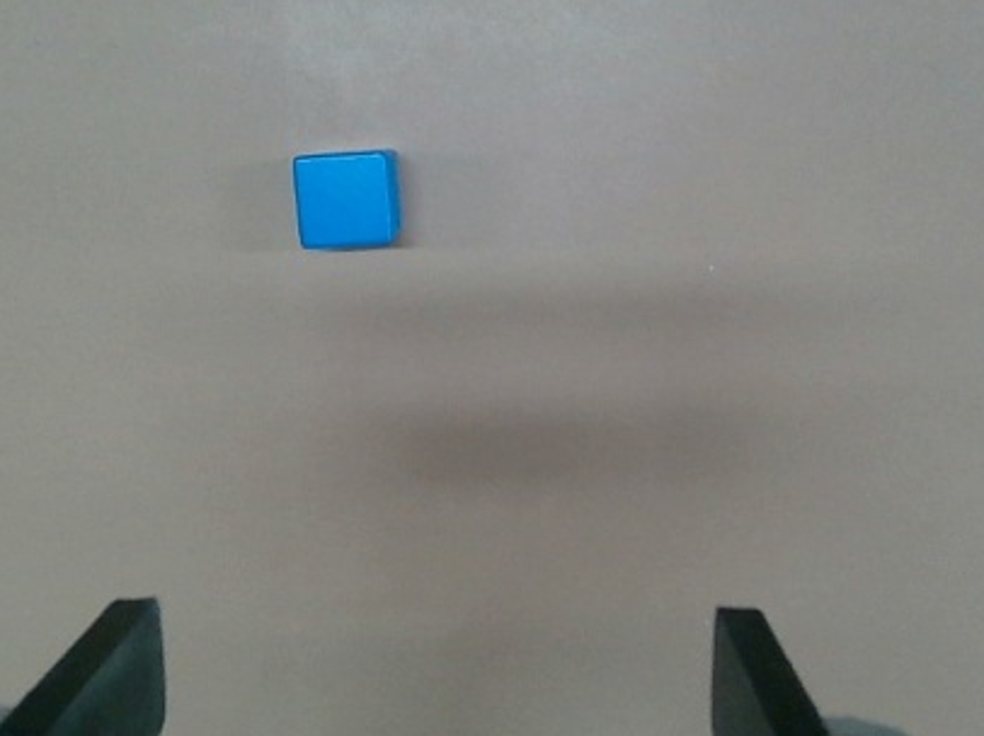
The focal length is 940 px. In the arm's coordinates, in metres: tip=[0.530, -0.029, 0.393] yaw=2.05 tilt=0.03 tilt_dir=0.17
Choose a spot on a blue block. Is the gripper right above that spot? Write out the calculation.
Blue block: pixel (347, 190)
Spot straight below the gripper: (490, 286)
Offset right in the image ≈ -0.074 m
Offset up in the image ≈ 0.061 m
Image right, in the arm's axes = (cos(yaw), sin(yaw)) = (cos(2.05), sin(2.05)) = (-0.461, 0.887)
Image up, in the arm's axes = (-sin(yaw), cos(yaw)) = (-0.887, -0.461)
Move = offset right · image right + offset up · image up = -0.074 · (-0.461, 0.887) + 0.061 · (-0.887, -0.461) = (-0.020, -0.094) m
Target = tip + move = (0.530, -0.029) + (-0.020, -0.094) = (0.510, -0.123) m
Distance to move = √((-0.020)² + (-0.094)²) = 0.096 m
Lined up (within 0.02 m)? 0.096 ≥ 0.02, so no
